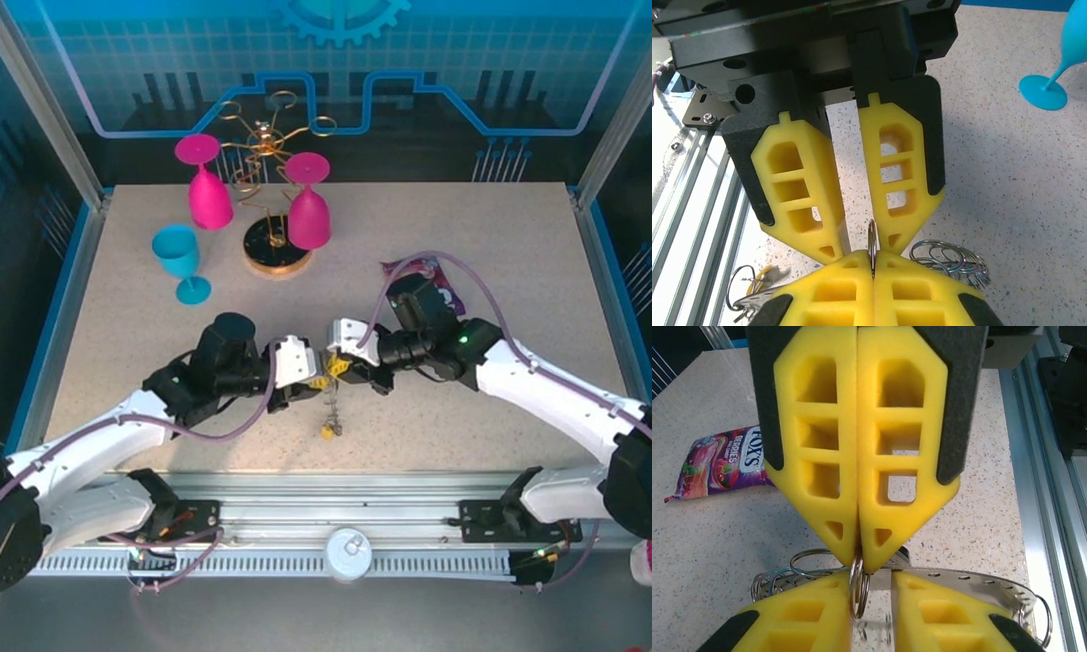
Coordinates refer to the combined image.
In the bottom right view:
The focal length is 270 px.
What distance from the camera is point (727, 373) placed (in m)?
0.590

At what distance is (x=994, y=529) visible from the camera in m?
0.270

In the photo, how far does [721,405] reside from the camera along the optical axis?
0.513 metres

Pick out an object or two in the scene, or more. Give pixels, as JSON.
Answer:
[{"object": "keyring", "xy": [853, 588]}]

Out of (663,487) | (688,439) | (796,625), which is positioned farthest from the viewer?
(688,439)

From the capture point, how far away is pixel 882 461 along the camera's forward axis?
6.3 centimetres

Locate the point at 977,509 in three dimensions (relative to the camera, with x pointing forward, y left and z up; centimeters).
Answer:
(28.6, -11.8, -2.3)

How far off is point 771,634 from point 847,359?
2.46 inches

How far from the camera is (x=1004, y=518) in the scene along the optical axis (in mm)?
275

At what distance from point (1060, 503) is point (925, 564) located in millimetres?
159

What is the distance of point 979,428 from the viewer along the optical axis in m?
0.355

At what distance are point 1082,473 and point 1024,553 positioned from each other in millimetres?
126

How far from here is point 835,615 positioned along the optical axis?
0.207 ft

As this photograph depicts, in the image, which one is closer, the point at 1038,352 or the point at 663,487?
the point at 663,487

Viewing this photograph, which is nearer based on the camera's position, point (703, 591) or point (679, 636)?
point (679, 636)

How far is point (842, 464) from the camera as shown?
0.065 m

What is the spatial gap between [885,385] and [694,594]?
328mm

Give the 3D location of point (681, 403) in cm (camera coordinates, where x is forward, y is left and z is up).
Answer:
(54.5, 39.2, 17.7)
